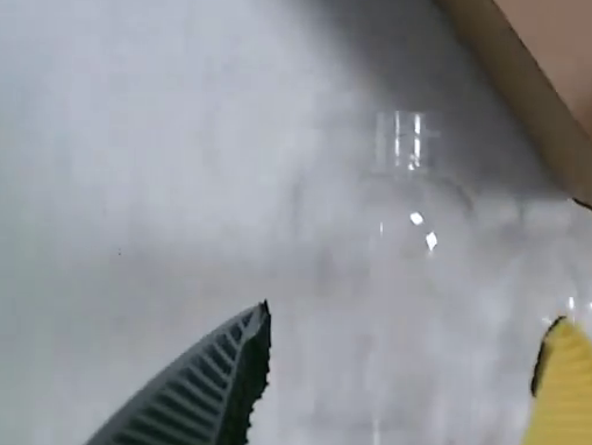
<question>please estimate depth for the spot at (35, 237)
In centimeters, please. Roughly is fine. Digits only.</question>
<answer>20</answer>
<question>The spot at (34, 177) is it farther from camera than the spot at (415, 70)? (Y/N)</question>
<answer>Y</answer>
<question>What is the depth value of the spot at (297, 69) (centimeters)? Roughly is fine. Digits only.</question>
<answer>18</answer>
